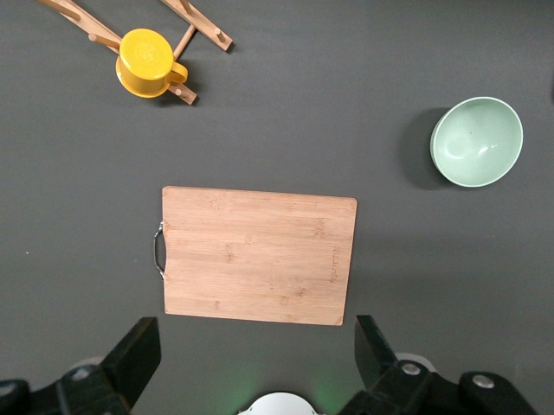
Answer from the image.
- Fingertips to the cutting board seen at (254, 255): how far (inches)? Say it as you would aloud.
- Seventeen inches
